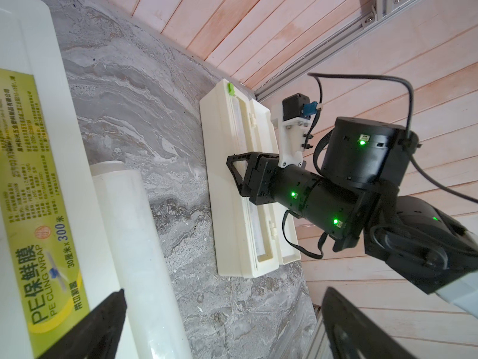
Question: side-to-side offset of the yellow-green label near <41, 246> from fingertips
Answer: 4.4in left

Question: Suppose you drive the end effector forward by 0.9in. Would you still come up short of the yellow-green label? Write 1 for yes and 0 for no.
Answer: 1

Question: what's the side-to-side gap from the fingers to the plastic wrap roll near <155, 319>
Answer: 2.4in left

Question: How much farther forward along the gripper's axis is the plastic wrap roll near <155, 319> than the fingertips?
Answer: 2.0in

